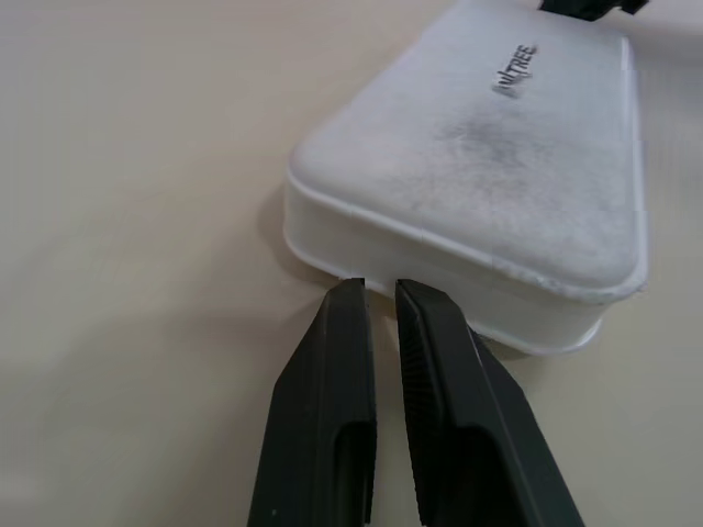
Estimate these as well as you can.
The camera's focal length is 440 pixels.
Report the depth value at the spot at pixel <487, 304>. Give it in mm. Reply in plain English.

Relative to the camera, the spot at pixel <487, 304> sits at a depth of 93 mm.

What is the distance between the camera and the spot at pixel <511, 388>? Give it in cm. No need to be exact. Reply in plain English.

Along the camera's viewing axis, the spot at pixel <511, 388> is 7 cm out.

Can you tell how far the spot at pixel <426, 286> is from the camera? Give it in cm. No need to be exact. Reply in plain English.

The distance from the camera to the spot at pixel <426, 286> is 10 cm.

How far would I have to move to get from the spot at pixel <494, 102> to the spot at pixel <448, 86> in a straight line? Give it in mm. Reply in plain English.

The segment joining the spot at pixel <494, 102> and the spot at pixel <448, 86> has a length of 15 mm.

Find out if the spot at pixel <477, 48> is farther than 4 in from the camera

yes

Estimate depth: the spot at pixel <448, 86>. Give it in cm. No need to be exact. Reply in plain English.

The spot at pixel <448, 86> lies at roughly 13 cm from the camera.

